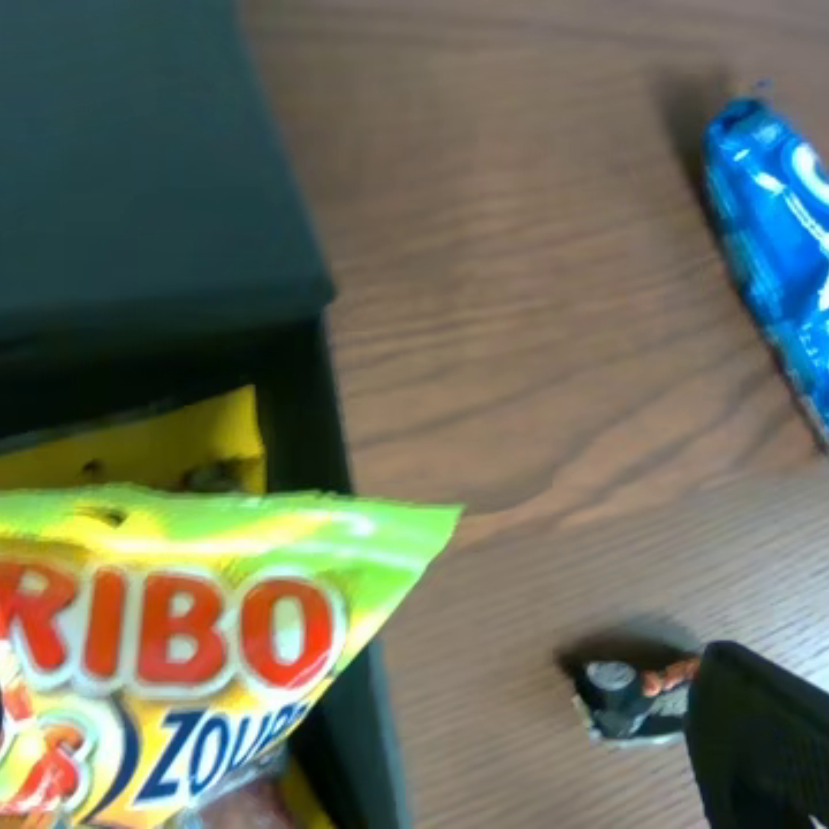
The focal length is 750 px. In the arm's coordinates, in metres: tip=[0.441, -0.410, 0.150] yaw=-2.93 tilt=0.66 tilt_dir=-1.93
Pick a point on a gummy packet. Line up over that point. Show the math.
Gummy packet: pixel (176, 611)
Spot straight below the gripper: (226, 612)
Offset right in the image ≈ -0.009 m
Offset up in the image ≈ 0.001 m
Image right, in the arm's axes = (cos(yaw), sin(yaw)) = (cos(-2.93), sin(-2.93)) = (-0.978, -0.210)
Image up, in the arm's axes = (-sin(yaw), cos(yaw)) = (0.210, -0.978)
Move = offset right * image right + offset up * image up = -0.009 * (-0.978, -0.210) + 0.001 * (0.210, -0.978) = (0.009, 0.001) m
New position = tip + move = (0.441, -0.410) + (0.009, 0.001) = (0.450, -0.409) m
Length of the move = sqrt(0.009^2 + 0.001^2) = 0.009 m
Lined up before the move (within 0.02 m)? 0.009 < 0.02, so yes
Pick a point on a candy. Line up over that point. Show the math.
Candy: pixel (816, 284)
Spot straight below the gripper: (226, 612)
Offset right in the image ≈ 0.257 m
Offset up in the image ≈ 0.106 m
Image right, in the arm's axes = (cos(yaw), sin(yaw)) = (cos(-2.93), sin(-2.93)) = (-0.978, -0.210)
Image up, in the arm's axes = (-sin(yaw), cos(yaw)) = (0.210, -0.978)
Move = offset right * image right + offset up * image up = 0.257 * (-0.978, -0.210) + 0.106 * (0.210, -0.978) = (-0.229, -0.158) m
New position = tip + move = (0.441, -0.410) + (-0.229, -0.158) = (0.212, -0.568) m
Length of the move = sqrt((-0.229)^2 + (-0.158)^2) = 0.278 m
Lined up before the move (within 0.02 m)? 0.278 >= 0.02, so no
